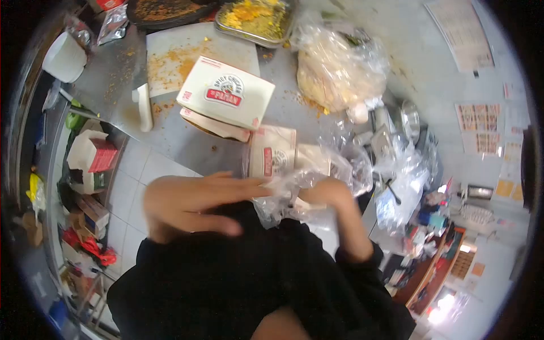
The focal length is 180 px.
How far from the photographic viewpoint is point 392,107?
0.627 meters

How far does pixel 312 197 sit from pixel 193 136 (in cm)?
32.5

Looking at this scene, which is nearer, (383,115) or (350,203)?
(350,203)

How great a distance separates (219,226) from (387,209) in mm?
765

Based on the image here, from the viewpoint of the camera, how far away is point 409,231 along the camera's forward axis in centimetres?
78.9

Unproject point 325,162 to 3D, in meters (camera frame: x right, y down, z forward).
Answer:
(0.146, -0.017, 0.444)

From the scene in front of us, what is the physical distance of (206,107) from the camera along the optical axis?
29.5cm

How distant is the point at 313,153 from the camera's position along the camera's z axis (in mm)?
443

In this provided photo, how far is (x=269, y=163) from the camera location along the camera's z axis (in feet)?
1.345

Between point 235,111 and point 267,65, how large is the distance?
0.243 meters

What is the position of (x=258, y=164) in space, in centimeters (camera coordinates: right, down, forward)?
(-2.7, -1.1, 40.0)

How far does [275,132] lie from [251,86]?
13.2 centimetres

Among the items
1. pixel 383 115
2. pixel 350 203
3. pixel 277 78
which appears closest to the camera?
pixel 350 203

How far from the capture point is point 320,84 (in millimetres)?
419

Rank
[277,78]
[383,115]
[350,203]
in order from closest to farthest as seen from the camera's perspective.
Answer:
[350,203]
[277,78]
[383,115]

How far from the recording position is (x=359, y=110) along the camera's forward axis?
1.660 ft

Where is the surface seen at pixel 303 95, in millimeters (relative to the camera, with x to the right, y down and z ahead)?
(102, -226, 491)

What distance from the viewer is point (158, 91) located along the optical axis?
0.354m

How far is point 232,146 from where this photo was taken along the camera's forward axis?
446 mm

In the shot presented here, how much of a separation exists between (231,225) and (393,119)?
812 mm

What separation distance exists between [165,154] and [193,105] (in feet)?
0.592
